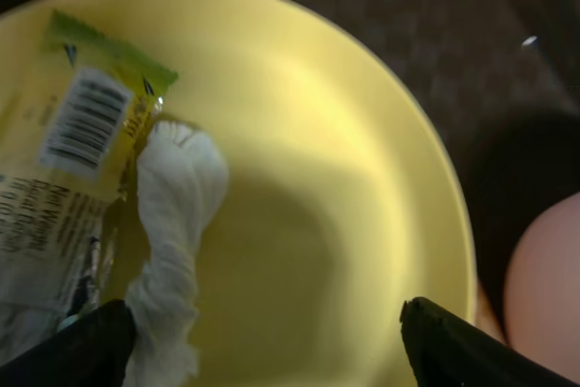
Input: Give the horizontal offset in the image from the fingertips to the yellow plate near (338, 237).
Output: Right 2.8cm
Input: In the approach direction, what's the distance between the fingertips and the yellow plate?
Output: Around 3.9cm
